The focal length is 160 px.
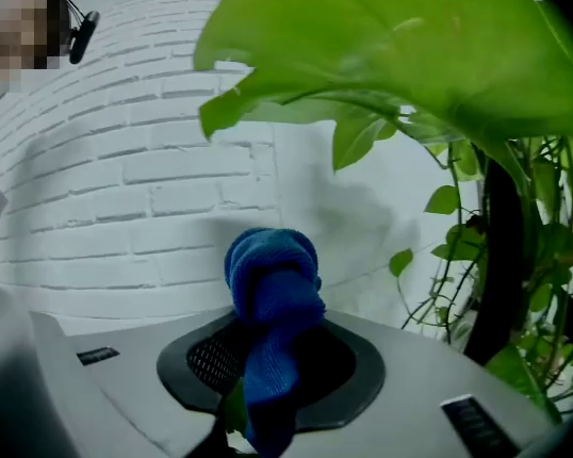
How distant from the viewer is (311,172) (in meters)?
0.362

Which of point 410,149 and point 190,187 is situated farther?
point 410,149

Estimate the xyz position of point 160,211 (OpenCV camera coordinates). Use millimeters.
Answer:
(-236, -32, 251)

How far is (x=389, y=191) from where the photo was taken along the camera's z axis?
0.465 metres

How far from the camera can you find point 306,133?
354 mm

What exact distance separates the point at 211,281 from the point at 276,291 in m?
0.274

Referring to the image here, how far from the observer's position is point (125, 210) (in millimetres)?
223

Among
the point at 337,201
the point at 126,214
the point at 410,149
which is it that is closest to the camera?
the point at 126,214

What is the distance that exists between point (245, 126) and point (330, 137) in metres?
0.218

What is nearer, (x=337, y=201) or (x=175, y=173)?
(x=175, y=173)

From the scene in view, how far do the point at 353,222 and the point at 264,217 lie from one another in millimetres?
237

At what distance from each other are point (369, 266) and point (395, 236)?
15.3 centimetres

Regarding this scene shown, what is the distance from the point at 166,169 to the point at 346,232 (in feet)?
1.419

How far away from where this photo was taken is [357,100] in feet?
0.331

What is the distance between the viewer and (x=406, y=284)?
55.3cm

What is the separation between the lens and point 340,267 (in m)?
0.406

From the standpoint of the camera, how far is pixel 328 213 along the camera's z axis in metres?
0.383

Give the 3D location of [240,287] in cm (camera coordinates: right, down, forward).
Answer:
(-2.3, 2.9, 7.7)

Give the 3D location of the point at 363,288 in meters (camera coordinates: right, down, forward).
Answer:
(0.232, 0.178, 0.450)

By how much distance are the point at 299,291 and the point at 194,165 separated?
0.309 meters

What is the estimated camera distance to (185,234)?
0.272m

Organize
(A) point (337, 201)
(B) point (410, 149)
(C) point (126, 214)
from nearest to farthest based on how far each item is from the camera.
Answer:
1. (C) point (126, 214)
2. (A) point (337, 201)
3. (B) point (410, 149)
